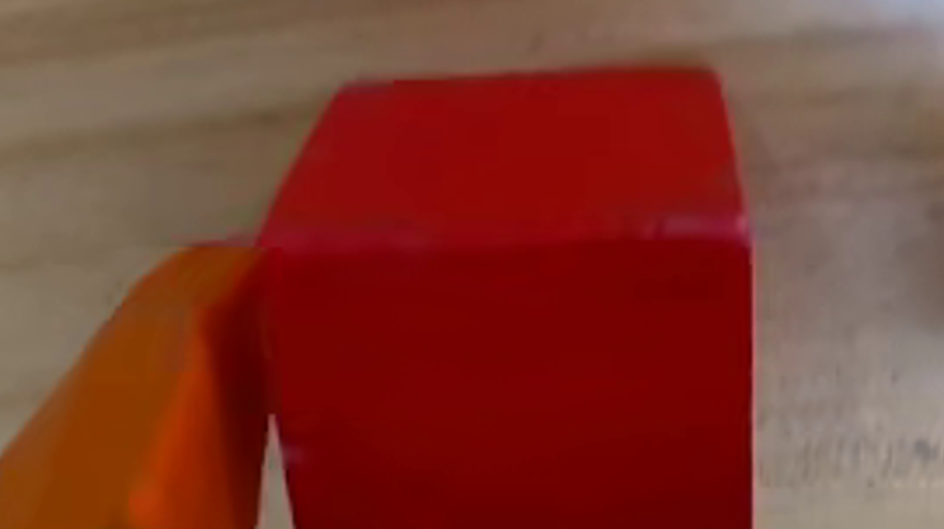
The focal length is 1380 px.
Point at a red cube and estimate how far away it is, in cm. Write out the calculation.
Position in the image: (510, 262)
Endpoints: (270, 358), (751, 340)
Size in pixels = sqrt((751 - 270)^2 + (358 - 340)^2) = 481 px
Real size: about 3.8 cm
Depth = focal length * real size / size in pixels = 1380 * 3.8 / 481 = 10.9 cm
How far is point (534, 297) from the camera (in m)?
0.11
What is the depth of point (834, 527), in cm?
16.6
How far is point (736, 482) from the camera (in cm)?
11.2
